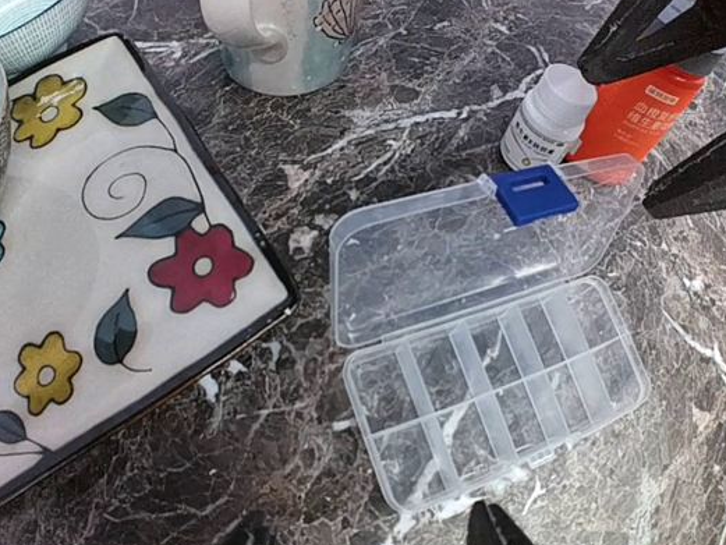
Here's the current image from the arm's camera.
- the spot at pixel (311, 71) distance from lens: 9 inches
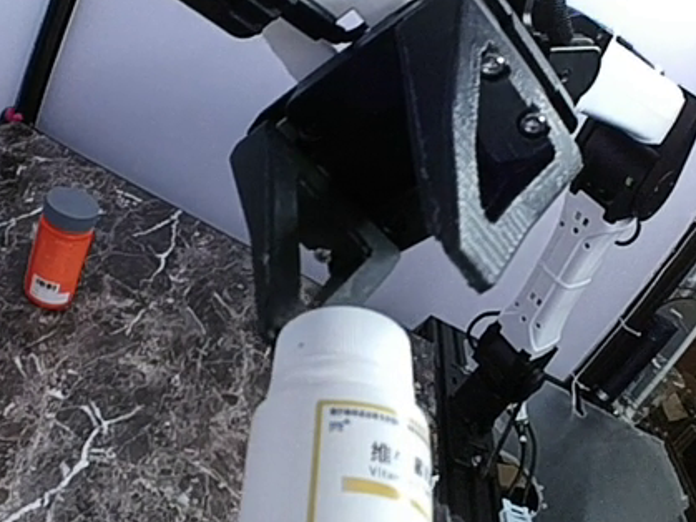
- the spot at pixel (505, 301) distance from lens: 35 inches
